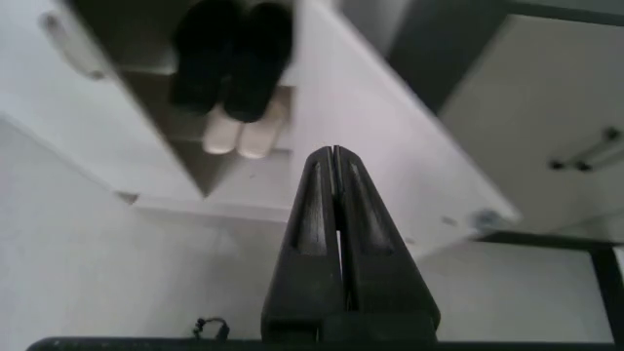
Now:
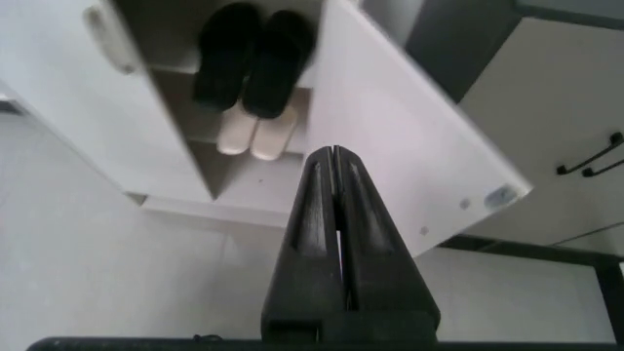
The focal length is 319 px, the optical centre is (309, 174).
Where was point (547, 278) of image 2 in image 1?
[542, 265]
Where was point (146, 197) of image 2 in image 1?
[137, 196]
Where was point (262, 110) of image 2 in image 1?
[246, 110]
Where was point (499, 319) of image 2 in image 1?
[494, 307]
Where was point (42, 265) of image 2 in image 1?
[35, 267]
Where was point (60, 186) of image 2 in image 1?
[49, 186]
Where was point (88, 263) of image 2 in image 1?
[81, 264]
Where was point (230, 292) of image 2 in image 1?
[225, 288]
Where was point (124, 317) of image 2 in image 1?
[120, 316]
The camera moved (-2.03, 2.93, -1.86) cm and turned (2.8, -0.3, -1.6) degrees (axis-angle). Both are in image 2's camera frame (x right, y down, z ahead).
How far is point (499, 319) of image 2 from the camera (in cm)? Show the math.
Match in image 1: (494, 307)
Lens distortion: small
Without the rotation = (494, 307) rotated by (-2.8, 0.3, 1.6) degrees = (496, 331)
Parallax in y = 331 - 319 = 12 px
Pixels from centre = 331 - 174 = 157 px
Depth = (focal length * move down - pixels from centre * move ahead) / parallax = (319 * 2.93 - 157 * (-1.86)) / 12 = (934.67 - (-292.02)) / 12 = 1226.69 / 12 = 102.2 cm
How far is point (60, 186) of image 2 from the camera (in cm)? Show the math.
Match in image 1: (49, 186)
Lens distortion: small
Without the rotation = (49, 186) rotated by (-2.8, 0.3, 1.6) degrees = (51, 194)
Parallax in x = 51 - 60 = -9 px, too small to triangulate
Depth: about 111.7 cm
